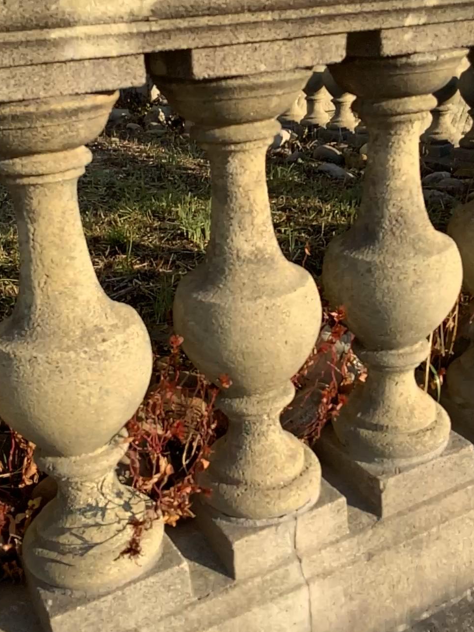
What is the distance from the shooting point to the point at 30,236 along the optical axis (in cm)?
87

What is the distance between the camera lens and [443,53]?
101 centimetres

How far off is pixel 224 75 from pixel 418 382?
0.71 m

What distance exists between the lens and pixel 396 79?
3.30 ft

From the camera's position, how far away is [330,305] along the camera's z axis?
1.26 metres

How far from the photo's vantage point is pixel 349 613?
3.91 ft

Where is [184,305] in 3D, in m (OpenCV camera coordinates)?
(-0.07, -0.01, 1.01)

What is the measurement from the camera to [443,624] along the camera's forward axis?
1227mm

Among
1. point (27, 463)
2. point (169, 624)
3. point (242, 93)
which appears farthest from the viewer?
point (27, 463)

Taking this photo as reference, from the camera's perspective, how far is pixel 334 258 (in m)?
1.15

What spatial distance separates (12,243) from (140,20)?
0.34 meters

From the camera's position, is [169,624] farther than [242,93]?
Yes

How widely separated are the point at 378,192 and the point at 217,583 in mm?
596

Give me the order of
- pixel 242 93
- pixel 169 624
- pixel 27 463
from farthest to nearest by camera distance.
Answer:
1. pixel 27 463
2. pixel 169 624
3. pixel 242 93

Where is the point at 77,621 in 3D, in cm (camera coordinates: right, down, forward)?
(-20, 38, 98)

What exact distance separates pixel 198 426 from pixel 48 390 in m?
0.33

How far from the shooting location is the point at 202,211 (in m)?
2.17

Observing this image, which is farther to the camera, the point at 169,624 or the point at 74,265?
the point at 169,624

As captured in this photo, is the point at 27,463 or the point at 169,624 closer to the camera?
the point at 169,624

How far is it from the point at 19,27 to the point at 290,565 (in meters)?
0.80

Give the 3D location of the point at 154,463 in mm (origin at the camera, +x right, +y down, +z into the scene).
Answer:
(-121, 217, 1141)

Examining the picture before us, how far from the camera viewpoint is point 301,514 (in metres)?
1.12

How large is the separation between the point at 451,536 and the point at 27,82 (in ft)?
3.22
